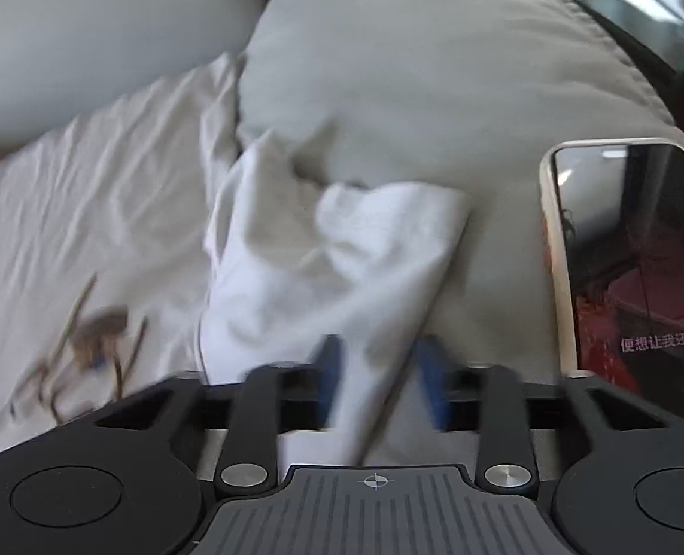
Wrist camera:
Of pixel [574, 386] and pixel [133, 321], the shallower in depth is pixel [574, 386].
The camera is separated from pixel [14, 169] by 0.422 m.
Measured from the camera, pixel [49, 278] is 0.276 m away.
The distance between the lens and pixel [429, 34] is 0.238 m.
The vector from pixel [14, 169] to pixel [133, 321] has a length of 0.364 m.
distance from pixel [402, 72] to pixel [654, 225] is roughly 0.159 m
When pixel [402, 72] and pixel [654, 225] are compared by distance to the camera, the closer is pixel [654, 225].
